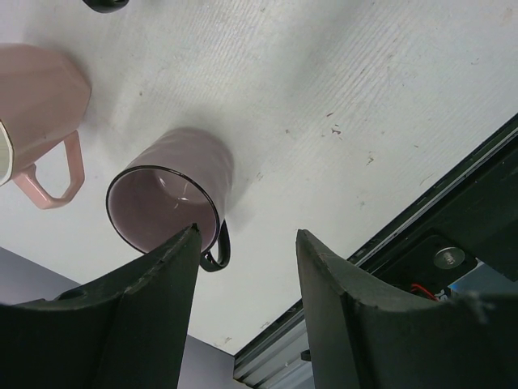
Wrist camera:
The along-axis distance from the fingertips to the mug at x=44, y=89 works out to 4.6 inches.
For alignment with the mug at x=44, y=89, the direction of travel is left.
